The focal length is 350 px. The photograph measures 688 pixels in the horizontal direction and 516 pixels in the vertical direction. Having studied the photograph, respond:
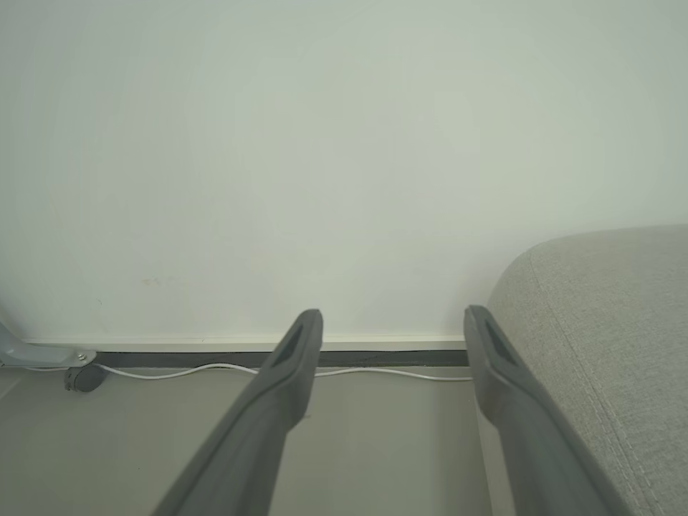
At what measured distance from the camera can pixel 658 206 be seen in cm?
44.9

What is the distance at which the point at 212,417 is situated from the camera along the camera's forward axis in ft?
2.103

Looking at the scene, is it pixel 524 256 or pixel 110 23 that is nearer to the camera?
pixel 524 256

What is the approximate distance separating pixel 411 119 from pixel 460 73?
77mm

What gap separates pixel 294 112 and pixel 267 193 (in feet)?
0.406

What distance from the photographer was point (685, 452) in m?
0.143

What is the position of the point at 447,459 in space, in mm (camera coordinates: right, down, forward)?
(153, 302, 494)

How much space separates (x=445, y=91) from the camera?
43.6cm

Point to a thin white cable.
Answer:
(153, 378)

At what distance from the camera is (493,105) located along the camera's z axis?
433 millimetres

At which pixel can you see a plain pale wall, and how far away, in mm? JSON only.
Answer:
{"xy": [360, 144], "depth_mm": 488}

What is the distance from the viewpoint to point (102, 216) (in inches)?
24.30

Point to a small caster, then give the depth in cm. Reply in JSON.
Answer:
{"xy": [82, 377], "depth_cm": 73.9}

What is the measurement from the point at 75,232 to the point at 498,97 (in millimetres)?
685

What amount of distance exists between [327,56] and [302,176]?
0.501ft

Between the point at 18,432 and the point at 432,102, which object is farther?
the point at 18,432

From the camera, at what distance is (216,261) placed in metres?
0.627

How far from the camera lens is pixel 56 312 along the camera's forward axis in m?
0.755

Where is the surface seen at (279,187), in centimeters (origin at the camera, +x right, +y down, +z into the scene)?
(-9.2, -10.1, 53.9)

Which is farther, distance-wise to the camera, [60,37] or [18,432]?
[18,432]
